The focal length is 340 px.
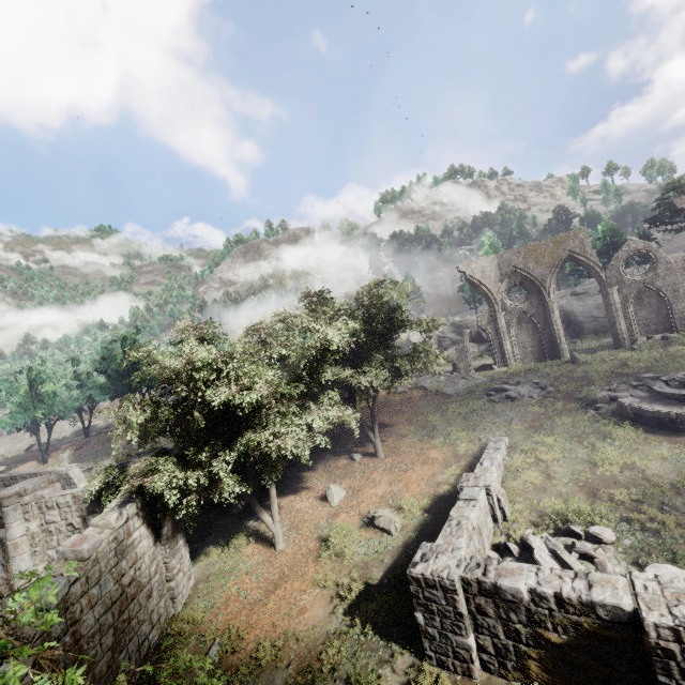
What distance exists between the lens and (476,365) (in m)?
35.8

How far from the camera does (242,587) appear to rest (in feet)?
42.9

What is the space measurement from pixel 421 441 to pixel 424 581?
11887 mm

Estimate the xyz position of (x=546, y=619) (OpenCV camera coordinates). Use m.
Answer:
(4.41, 5.99, 7.41)

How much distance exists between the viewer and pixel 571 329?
39406 millimetres

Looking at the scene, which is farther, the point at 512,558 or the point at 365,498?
the point at 365,498

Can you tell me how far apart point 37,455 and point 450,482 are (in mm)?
44353

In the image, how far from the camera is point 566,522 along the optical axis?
11727 millimetres

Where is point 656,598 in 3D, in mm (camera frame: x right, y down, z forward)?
(6001, 4897, 6543)

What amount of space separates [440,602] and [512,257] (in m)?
27.2

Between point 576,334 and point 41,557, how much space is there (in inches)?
1848

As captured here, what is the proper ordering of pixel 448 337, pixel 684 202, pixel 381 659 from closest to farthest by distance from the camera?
1. pixel 381 659
2. pixel 684 202
3. pixel 448 337

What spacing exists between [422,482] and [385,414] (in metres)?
9.41

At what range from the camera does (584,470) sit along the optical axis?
1368cm

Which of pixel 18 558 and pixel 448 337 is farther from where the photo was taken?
pixel 448 337

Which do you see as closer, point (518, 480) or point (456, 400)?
point (518, 480)

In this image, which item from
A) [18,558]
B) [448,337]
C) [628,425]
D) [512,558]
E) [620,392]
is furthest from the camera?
[448,337]

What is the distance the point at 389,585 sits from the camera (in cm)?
1133

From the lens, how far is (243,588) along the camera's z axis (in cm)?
1296

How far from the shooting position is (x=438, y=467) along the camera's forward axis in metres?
17.2

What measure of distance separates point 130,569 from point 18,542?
538cm

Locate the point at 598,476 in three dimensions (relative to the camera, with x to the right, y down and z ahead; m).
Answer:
(10.00, 5.24, 13.37)

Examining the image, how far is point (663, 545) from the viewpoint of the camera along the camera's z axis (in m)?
9.84
